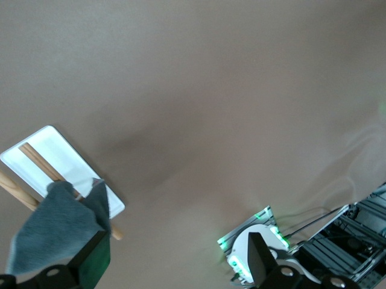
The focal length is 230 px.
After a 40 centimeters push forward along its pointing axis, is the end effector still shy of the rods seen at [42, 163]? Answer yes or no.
no
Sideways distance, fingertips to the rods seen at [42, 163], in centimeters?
left by 22.7
